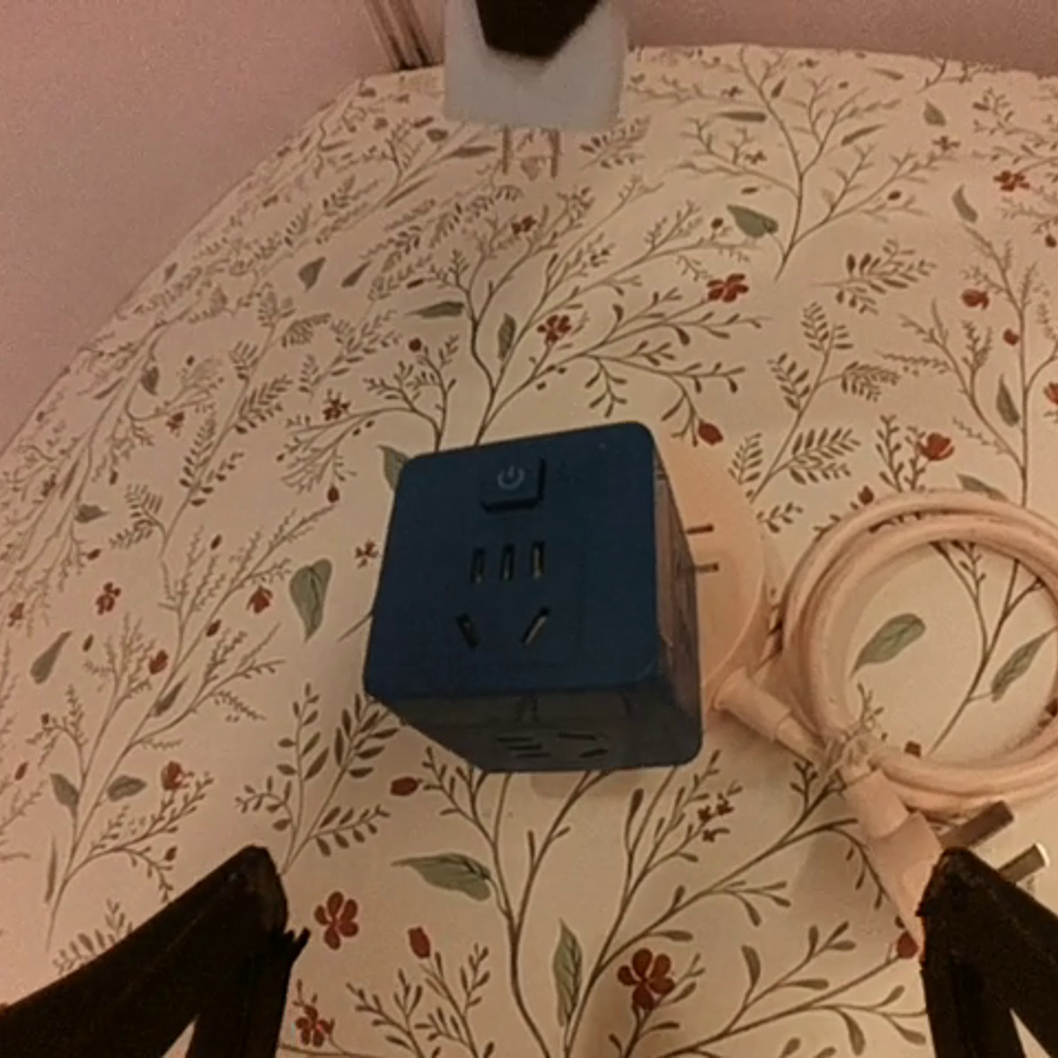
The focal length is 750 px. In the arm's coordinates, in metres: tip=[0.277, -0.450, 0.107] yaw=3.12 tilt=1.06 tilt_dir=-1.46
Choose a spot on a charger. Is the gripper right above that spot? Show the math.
Charger: pixel (532, 640)
Where the gripper would land: (696, 942)
Offset right in the image ~ -0.017 m
Offset up in the image ~ 0.050 m
Image right, in the arm's axes = (cos(yaw), sin(yaw)) = (cos(3.12), sin(3.12)) = (-1.000, 0.022)
Image up, in the arm's axes = (-sin(yaw), cos(yaw)) = (-0.022, -1.000)
Move = offset right * image right + offset up * image up = -0.017 * (-1.000, 0.022) + 0.050 * (-0.022, -1.000) = (0.016, -0.050) m
Target = tip + move = (0.277, -0.450) + (0.016, -0.050) = (0.293, -0.500) m
Distance to move = sqrt(0.016**2 + (-0.050)**2) = 0.052 m
Lined up (within 0.02 m)? 0.052 >= 0.02, so no
